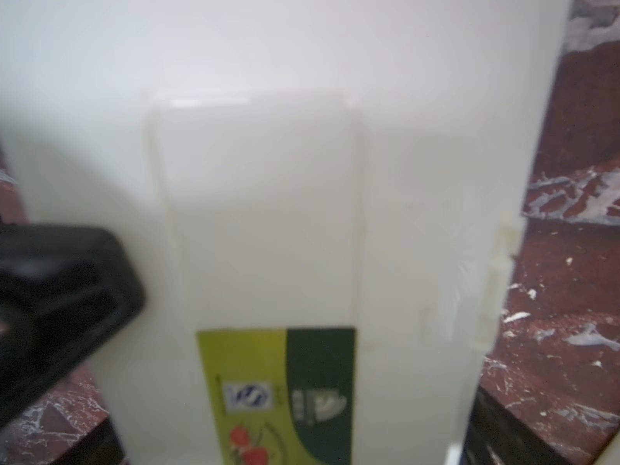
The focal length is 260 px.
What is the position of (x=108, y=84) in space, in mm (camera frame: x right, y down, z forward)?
(-31, -22, 40)

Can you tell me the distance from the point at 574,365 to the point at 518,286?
0.192 ft

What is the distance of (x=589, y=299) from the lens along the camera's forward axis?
132mm

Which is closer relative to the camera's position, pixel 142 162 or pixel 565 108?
pixel 142 162

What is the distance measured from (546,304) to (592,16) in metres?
0.118

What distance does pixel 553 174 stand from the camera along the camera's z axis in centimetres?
11.5

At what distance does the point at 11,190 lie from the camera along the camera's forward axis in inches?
6.41

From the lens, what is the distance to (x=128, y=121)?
41 millimetres

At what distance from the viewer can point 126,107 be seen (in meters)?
0.041

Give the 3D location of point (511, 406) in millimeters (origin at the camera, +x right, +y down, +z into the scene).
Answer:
(123, 99, 161)

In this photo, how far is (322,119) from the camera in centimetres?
4.1

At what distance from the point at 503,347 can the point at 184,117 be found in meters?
0.184

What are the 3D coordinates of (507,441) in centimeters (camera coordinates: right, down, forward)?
(4.7, 4.6, 6.3)

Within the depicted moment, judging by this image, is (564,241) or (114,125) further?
(564,241)

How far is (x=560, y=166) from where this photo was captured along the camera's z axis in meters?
0.113

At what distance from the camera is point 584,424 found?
0.157 meters

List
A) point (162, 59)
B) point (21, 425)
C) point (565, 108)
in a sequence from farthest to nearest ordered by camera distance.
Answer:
point (21, 425), point (565, 108), point (162, 59)

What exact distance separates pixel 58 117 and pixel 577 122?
0.545 feet

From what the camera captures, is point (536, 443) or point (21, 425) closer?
point (536, 443)

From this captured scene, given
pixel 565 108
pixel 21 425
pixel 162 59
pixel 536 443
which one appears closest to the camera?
pixel 162 59

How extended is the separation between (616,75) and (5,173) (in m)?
0.312

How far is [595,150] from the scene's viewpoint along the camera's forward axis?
11.0 centimetres
